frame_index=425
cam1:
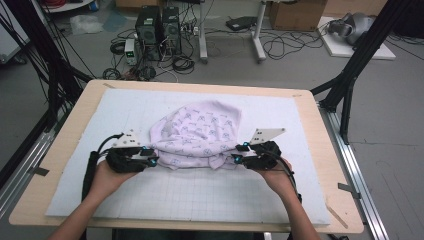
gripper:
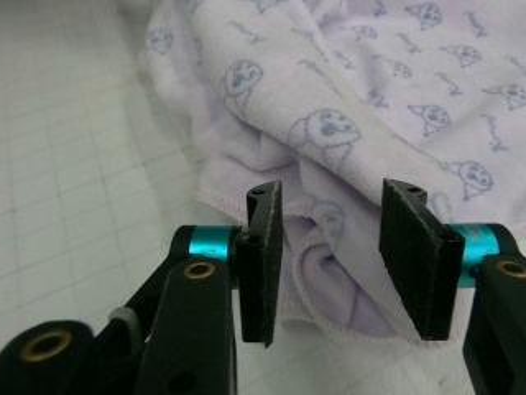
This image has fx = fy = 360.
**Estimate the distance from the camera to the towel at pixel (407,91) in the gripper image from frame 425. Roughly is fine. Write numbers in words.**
two hundred thirty-four millimetres

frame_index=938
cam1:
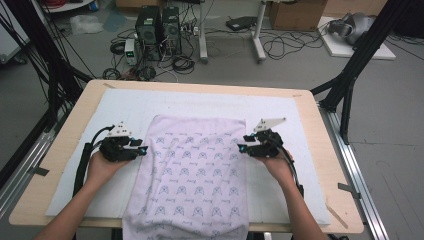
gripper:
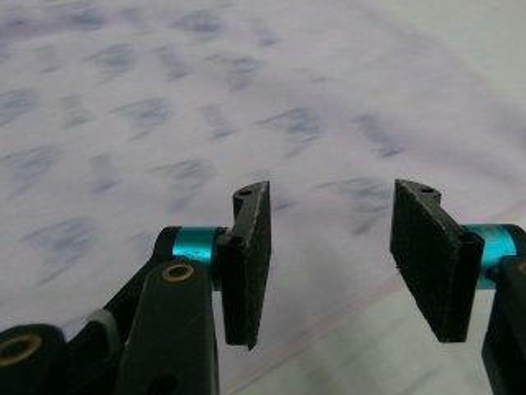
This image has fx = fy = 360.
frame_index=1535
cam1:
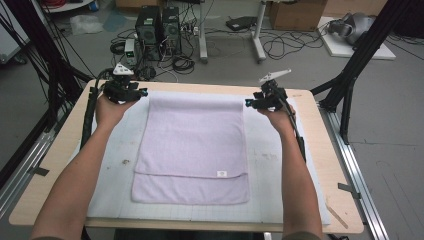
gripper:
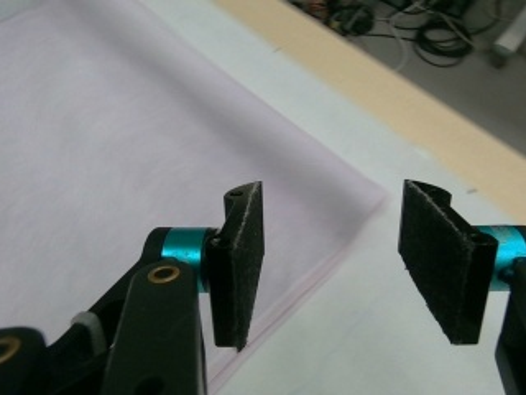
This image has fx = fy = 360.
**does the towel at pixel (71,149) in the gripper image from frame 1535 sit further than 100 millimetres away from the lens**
yes

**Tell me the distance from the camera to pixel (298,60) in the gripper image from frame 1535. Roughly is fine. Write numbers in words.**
three hundred twenty-two millimetres

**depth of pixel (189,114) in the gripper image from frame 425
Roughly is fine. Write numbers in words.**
two hundred ten millimetres

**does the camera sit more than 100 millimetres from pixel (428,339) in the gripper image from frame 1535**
yes

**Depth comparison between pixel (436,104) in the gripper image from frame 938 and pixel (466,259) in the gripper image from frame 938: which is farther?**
pixel (436,104) in the gripper image from frame 938

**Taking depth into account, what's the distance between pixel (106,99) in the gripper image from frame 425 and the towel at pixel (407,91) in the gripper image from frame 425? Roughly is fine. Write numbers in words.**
two hundred four millimetres

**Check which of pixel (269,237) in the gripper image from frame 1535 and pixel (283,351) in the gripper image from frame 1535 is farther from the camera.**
pixel (269,237) in the gripper image from frame 1535

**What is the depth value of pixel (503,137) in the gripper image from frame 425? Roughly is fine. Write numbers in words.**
two hundred seven millimetres

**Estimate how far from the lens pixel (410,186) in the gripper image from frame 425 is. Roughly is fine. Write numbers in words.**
ninety-eight millimetres

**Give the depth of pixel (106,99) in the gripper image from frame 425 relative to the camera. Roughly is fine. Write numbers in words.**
two hundred fifty-one millimetres

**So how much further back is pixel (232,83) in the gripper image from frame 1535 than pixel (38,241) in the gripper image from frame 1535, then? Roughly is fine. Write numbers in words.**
sixty-six millimetres

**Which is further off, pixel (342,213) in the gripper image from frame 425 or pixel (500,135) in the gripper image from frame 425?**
pixel (500,135) in the gripper image from frame 425

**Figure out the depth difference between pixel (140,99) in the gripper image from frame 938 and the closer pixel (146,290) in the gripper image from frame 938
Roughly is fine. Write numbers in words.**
one hundred thirty-eight millimetres

